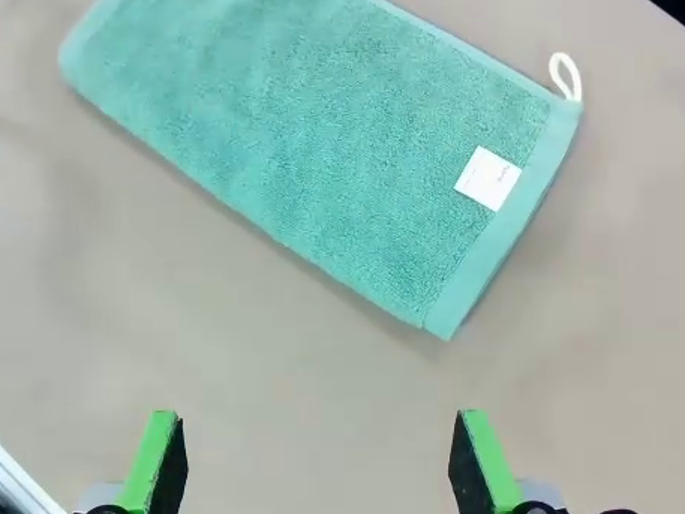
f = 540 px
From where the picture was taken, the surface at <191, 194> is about 37.2cm away.
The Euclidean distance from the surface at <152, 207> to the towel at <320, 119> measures 13.8cm.
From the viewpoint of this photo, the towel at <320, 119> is 35.2cm away.
